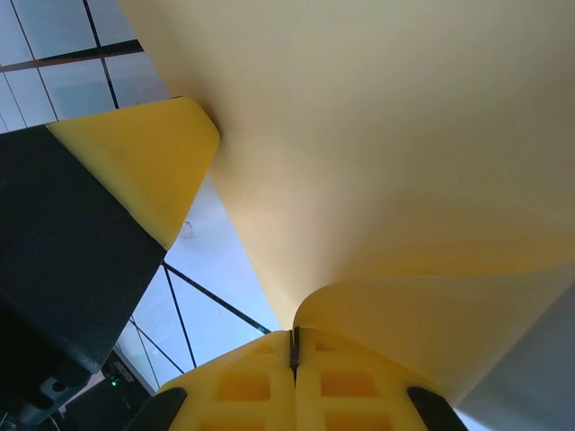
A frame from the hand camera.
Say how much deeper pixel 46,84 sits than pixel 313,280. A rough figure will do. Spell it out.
four inches
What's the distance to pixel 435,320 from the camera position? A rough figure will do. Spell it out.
three inches
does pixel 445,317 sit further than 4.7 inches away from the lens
no
